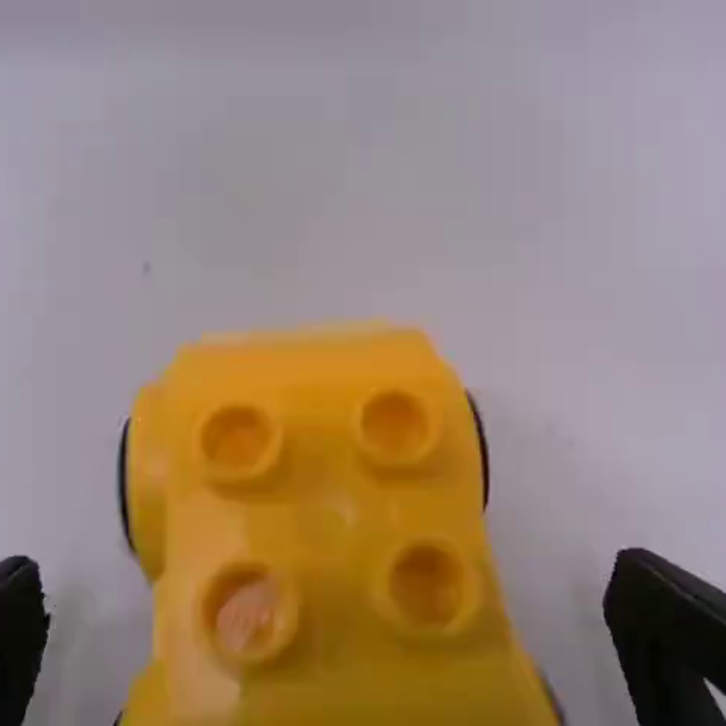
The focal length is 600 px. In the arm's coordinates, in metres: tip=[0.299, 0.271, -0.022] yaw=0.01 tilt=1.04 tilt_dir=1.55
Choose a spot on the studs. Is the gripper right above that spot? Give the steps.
Studs: at (428, 581)
Spot straight below the gripper: (328, 587)
Offset right in the image ≈ 0.008 m
Offset up in the image ≈ -0.008 m
Image right, in the arm's axes = (cos(yaw), sin(yaw)) = (cos(0.01), sin(0.01)) = (1.000, 0.010)
Image up, in the arm's axes = (-sin(yaw), cos(yaw)) = (-0.010, 1.000)
Move = offset right * image right + offset up * image up = 0.008 * (1.000, 0.010) + (-0.008) * (-0.010, 1.000) = (0.008, -0.008) m
Goal = tip + move = (0.299, 0.271) + (0.008, -0.008) = (0.307, 0.263) m
Length of the move = sqrt(0.008^2 + (-0.008)^2) = 0.011 m
Lined up (within 0.02 m)? 0.011 < 0.02, so yes
